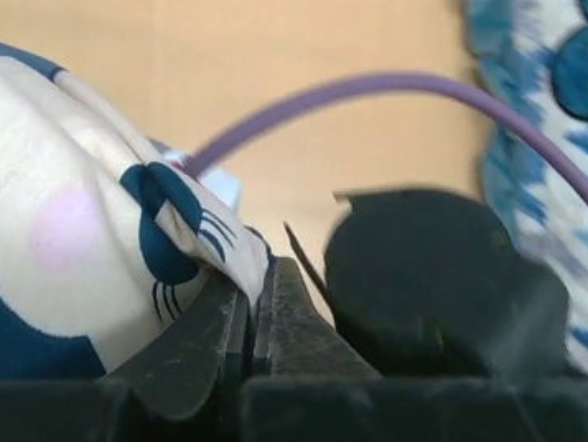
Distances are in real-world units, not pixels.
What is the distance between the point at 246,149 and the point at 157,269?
33.1 cm

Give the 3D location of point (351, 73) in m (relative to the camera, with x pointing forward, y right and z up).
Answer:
(0.506, 0.045, 0.116)

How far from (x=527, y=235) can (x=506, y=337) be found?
36.1 centimetres

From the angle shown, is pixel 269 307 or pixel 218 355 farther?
pixel 269 307

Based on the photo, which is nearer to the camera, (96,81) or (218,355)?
(218,355)

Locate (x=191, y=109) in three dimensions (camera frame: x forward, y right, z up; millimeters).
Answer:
(444, -71, 77)

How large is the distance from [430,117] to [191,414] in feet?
1.64

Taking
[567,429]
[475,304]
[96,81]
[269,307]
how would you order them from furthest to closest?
[96,81]
[475,304]
[269,307]
[567,429]

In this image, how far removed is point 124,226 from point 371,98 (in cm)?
40.2

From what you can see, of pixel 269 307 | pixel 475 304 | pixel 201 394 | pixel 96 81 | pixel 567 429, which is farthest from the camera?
pixel 96 81

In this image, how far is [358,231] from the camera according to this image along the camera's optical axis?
0.20 metres

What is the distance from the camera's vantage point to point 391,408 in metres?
0.03

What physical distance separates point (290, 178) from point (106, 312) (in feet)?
1.12

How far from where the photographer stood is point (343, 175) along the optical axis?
1.616 ft

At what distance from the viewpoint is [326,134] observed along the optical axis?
49.0 centimetres

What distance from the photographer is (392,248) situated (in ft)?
0.63

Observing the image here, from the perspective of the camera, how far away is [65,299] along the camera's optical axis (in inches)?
5.26

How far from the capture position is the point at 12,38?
1.298ft

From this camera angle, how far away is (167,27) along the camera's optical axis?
44.2 centimetres

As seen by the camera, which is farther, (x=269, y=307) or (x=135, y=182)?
(x=135, y=182)

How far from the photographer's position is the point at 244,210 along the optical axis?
17.86 inches

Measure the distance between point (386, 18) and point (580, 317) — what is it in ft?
0.91

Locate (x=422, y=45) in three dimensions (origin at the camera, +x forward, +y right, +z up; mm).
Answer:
(541, 108, 148)
